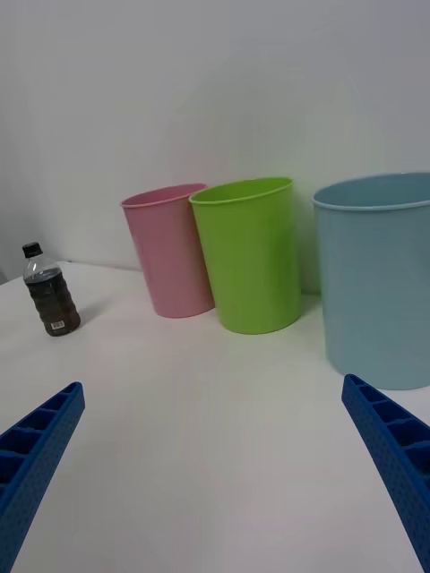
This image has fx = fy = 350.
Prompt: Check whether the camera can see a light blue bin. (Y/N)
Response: Y

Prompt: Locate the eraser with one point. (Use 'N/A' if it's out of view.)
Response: N/A

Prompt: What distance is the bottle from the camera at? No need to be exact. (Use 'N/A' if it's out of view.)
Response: 627mm

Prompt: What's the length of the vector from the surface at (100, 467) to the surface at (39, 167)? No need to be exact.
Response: 837mm

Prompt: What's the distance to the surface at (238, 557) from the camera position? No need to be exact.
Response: 286mm

